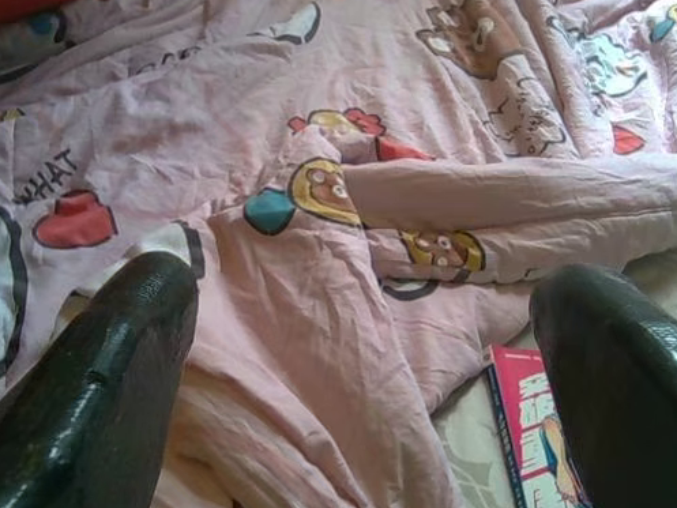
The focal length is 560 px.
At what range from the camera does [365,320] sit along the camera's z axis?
37.5cm

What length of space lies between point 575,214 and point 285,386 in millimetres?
322

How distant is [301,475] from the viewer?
0.315 meters

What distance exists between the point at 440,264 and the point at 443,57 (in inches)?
17.36

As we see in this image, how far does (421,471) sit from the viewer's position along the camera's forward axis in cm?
33.2

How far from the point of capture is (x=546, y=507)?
384 millimetres

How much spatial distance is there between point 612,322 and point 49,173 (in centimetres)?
51.0

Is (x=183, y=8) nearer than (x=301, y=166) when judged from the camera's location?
No

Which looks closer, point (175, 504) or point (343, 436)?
point (175, 504)

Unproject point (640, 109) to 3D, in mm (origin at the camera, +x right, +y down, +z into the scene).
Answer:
(438, -209, 804)

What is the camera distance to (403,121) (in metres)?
0.674

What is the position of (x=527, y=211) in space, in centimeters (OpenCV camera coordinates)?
(17.2, -3.8, 50.4)

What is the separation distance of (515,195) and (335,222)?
187mm

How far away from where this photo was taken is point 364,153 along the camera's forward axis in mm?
536

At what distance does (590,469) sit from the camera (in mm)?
82

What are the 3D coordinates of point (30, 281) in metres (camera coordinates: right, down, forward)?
(-0.243, 0.022, 0.422)

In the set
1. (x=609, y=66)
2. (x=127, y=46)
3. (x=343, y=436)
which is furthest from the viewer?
(x=609, y=66)

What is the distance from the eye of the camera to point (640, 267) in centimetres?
59.5

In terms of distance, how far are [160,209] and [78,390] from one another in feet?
1.524

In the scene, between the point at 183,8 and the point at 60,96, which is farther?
the point at 183,8

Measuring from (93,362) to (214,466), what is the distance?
0.274 m

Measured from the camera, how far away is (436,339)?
441mm

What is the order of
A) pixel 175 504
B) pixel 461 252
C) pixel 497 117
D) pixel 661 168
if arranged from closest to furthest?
pixel 175 504
pixel 461 252
pixel 661 168
pixel 497 117
